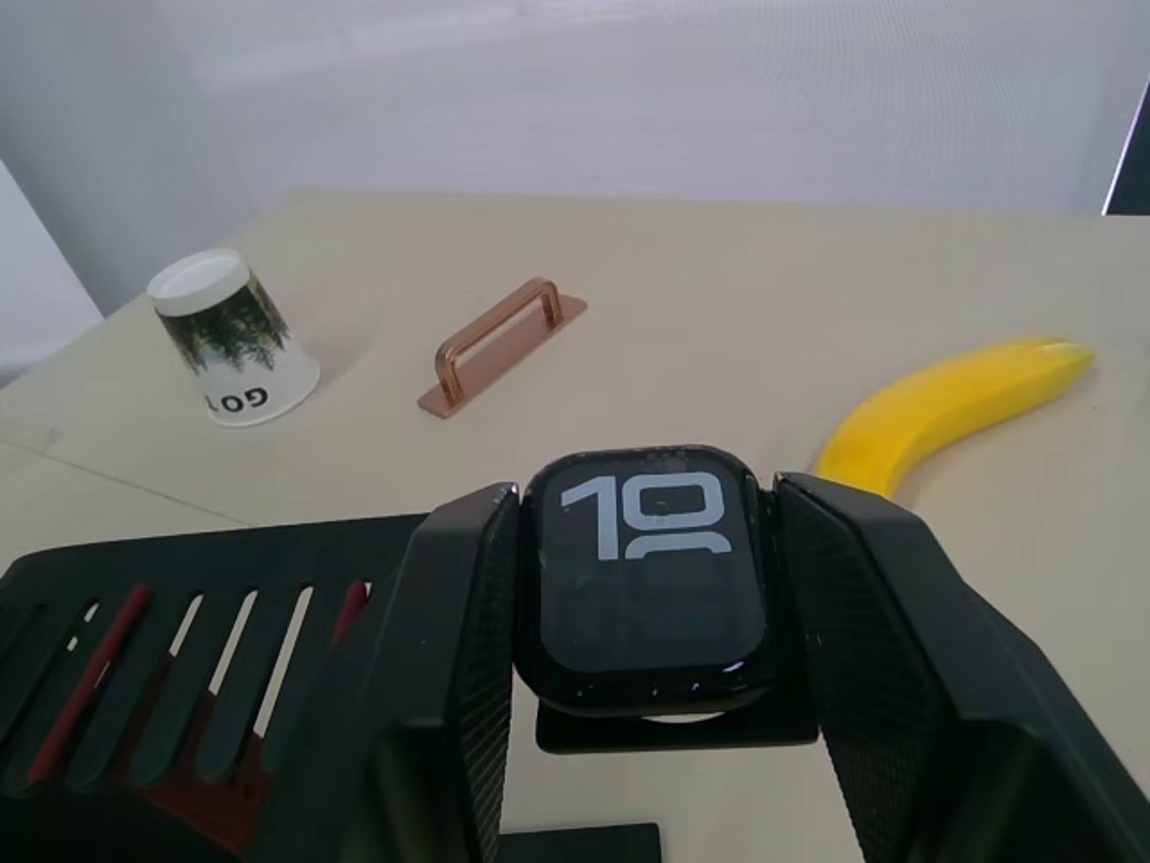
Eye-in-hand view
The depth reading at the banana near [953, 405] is 32.0 cm.
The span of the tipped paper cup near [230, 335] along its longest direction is 11.4 cm.
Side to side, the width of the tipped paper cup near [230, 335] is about 6.3 cm.
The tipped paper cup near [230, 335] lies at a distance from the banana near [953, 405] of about 39.6 cm.
